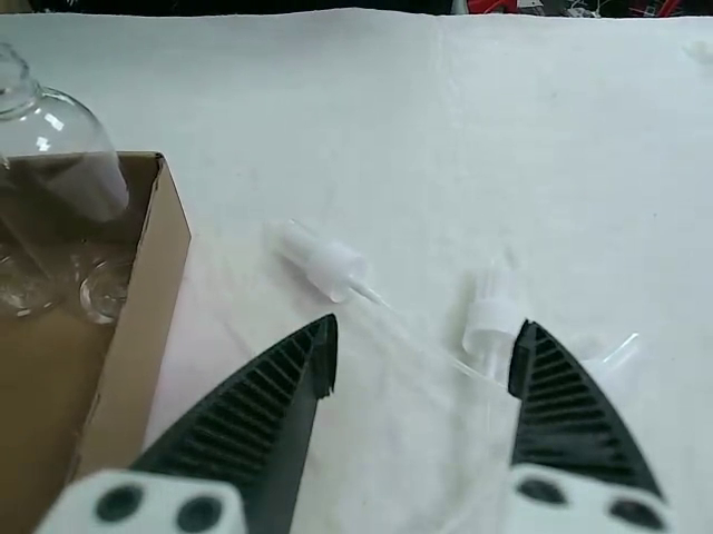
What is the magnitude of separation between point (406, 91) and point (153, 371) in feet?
0.681

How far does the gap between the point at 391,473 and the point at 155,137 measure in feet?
0.690

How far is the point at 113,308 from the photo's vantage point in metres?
0.206

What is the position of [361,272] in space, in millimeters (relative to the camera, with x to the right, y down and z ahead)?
(5, 5, 212)

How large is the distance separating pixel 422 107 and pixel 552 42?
4.20 inches

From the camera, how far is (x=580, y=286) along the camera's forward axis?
0.223 meters

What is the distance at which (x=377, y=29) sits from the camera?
33.4cm

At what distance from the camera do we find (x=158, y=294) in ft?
0.626

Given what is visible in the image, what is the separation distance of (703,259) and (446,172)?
12.4 centimetres

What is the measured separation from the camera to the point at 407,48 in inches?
12.68

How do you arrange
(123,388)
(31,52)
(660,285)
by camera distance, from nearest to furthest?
(123,388) < (660,285) < (31,52)

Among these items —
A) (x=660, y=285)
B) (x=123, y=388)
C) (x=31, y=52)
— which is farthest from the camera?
(x=31, y=52)

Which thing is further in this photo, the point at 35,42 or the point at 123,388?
the point at 35,42

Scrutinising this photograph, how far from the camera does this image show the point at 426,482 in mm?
176

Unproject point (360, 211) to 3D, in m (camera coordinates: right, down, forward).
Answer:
(0.005, -0.024, 0.246)

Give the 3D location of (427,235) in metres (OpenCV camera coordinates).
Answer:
(0.036, -0.012, 0.238)

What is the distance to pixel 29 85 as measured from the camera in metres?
0.135

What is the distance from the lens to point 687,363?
203 millimetres

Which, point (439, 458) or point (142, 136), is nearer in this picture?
point (439, 458)

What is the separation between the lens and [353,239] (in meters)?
0.236

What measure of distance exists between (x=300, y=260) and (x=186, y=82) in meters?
0.161

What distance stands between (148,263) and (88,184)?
0.035 m
